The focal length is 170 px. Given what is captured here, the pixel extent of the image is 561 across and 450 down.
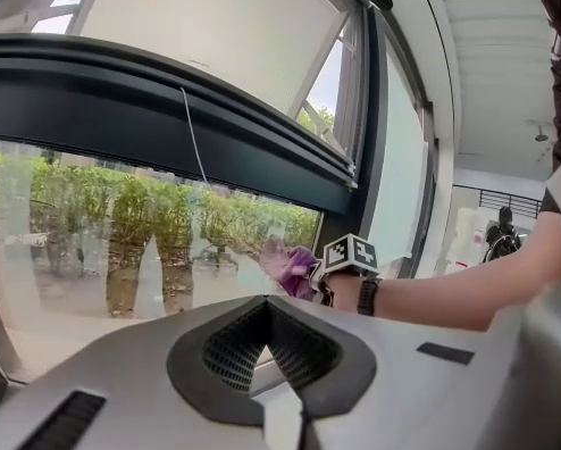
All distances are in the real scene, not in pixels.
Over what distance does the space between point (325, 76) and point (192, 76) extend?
0.57 metres

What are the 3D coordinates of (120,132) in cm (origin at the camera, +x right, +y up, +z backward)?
(-15.8, 9.2, -11.6)

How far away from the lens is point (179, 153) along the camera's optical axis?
16.2 centimetres

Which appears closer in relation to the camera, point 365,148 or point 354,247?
point 354,247

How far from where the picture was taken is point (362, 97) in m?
0.36

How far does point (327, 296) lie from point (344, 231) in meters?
0.19

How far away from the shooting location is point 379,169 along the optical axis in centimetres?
39.9

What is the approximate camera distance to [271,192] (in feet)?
0.85

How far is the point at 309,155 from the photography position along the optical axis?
26.7cm

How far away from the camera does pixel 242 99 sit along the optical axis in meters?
0.17

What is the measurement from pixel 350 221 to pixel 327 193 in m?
0.12

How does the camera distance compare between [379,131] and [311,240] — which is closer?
[379,131]

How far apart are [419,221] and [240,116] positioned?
6.210 ft

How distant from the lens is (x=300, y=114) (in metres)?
0.55

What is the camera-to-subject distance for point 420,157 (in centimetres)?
130.3

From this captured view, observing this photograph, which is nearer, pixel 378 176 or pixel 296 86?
pixel 378 176

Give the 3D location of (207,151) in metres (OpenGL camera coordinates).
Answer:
(-0.086, 0.087, -0.181)

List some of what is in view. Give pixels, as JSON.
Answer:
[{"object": "pane", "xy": [130, 255]}]
